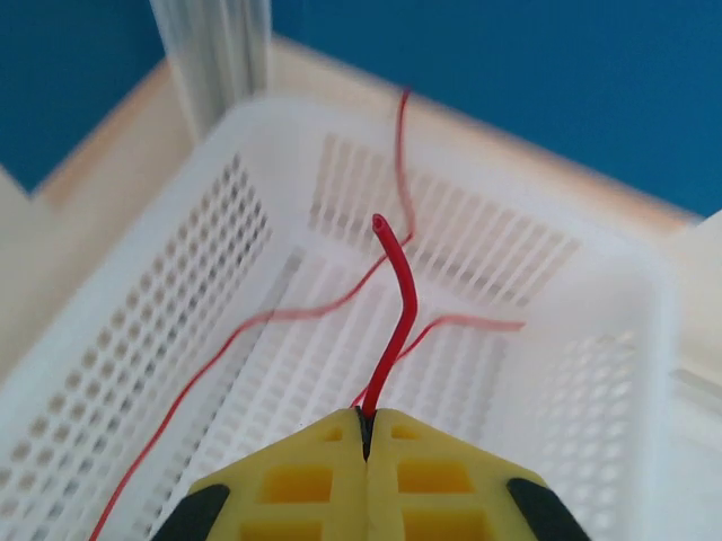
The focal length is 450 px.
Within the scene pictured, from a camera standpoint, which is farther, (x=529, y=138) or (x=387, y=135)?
(x=387, y=135)

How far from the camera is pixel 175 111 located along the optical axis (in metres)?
0.24

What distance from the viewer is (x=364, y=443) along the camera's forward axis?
7.6 centimetres

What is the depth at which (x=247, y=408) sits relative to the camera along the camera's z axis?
27.5cm

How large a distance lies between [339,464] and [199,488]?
0.02m

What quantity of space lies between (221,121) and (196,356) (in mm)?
140

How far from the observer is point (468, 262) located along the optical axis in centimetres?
29.3

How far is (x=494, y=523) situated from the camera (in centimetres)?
5.5

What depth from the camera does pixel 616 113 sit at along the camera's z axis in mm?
197

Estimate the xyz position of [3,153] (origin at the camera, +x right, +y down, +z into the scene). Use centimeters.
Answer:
(-13.3, -4.3, 16.3)

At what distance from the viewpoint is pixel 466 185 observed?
0.834ft

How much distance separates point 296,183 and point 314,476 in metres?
0.24

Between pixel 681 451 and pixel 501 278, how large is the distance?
0.18 m

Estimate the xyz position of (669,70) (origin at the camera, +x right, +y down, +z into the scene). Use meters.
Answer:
(0.122, -0.079, 0.174)

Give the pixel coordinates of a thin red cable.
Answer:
[408,304]

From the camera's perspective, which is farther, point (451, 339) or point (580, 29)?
point (451, 339)

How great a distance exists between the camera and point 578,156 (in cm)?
22.4

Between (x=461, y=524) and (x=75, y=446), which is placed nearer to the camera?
(x=461, y=524)
